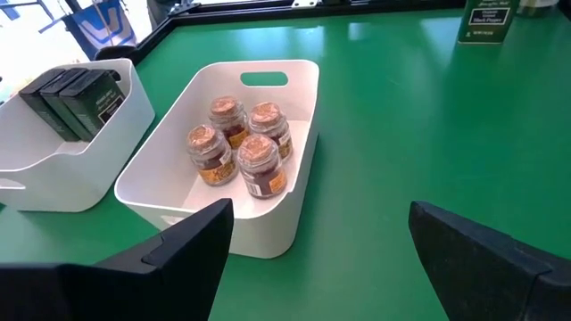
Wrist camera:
<question>Before I pick it up, is the jar near [262, 170] wider than 2 cm?
A: No B: Yes</question>
<answer>B</answer>
<question>Tell me the distance between the jar near [262, 170] and the white tray near [161, 188].
A: 5.1 cm B: 10.0 cm</question>
<answer>B</answer>
<question>What's the physical length of the jar near [262, 170]?
A: 12.7 cm B: 51.8 cm C: 25.6 cm D: 6.3 cm</question>
<answer>D</answer>
